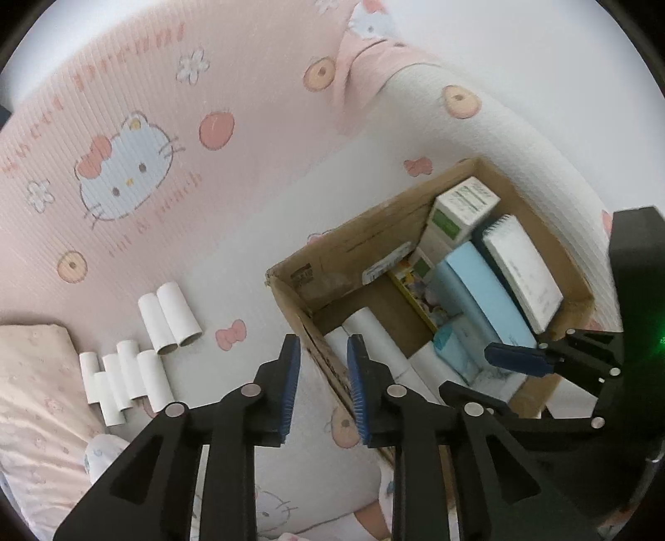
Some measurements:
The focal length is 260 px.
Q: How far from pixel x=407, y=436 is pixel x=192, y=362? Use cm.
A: 38 cm
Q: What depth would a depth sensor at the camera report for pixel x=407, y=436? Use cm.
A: 6 cm
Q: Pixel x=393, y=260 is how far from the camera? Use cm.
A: 32 cm
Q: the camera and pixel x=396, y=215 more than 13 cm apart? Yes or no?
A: Yes
